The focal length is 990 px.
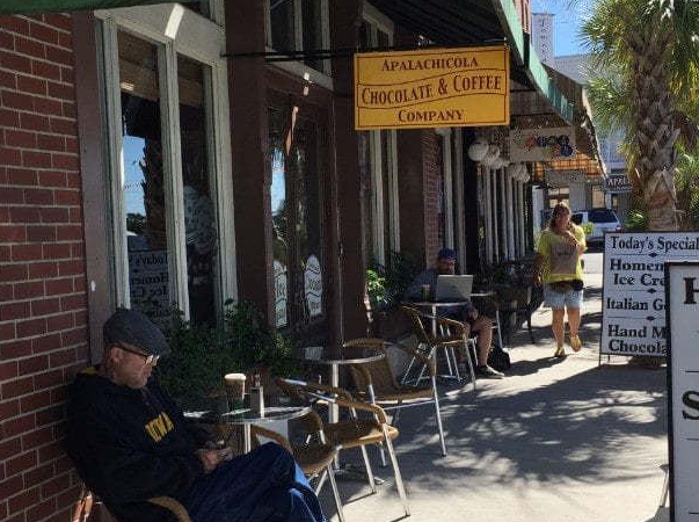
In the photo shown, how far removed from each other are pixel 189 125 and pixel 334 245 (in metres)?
2.93

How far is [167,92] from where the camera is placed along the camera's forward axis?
610 cm

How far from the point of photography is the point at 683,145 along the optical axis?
2361 centimetres

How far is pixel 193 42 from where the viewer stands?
6461mm

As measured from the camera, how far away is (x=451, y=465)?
653cm

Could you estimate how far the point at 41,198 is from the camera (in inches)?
154

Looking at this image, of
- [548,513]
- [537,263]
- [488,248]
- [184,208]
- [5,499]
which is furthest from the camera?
[488,248]

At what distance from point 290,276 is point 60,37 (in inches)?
174

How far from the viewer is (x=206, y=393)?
5552 millimetres

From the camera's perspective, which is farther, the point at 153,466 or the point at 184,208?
the point at 184,208

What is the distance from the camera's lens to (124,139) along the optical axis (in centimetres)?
565

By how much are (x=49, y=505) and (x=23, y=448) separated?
31cm

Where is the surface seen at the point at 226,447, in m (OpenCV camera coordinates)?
(-0.53, 0.80, 4.21)

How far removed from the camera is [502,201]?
844 inches

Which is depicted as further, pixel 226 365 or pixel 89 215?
pixel 226 365

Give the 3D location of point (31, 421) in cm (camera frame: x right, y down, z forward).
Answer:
(-123, 62, 380)

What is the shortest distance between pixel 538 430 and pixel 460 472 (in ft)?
4.36

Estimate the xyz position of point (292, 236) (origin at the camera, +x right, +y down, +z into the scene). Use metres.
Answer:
(-0.49, -0.21, 8.47)

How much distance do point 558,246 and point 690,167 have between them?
2096cm

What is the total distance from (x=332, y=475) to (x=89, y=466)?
68.5 inches

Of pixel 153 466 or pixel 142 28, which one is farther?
pixel 142 28

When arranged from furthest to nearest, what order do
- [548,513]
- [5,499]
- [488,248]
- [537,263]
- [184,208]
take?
[488,248] → [537,263] → [184,208] → [548,513] → [5,499]

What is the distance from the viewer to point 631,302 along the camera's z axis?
9.23m
